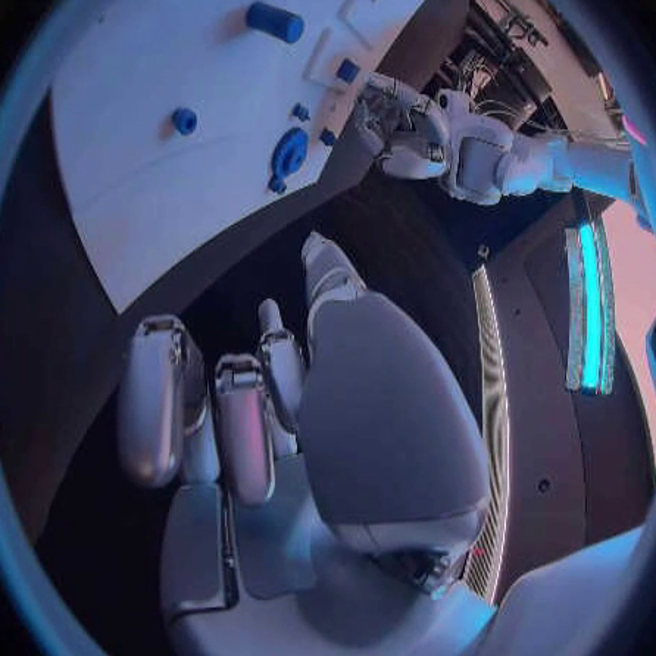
<question>How far back from the lens is the disc near <290, 150>?</question>
<answer>8.3 in.</answer>
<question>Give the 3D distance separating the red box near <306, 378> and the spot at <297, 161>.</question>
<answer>The camera can't see the red box from here.</answer>
<question>the depth at the spot at <233, 152>?</question>
<answer>Its depth is about 5.9 in.</answer>
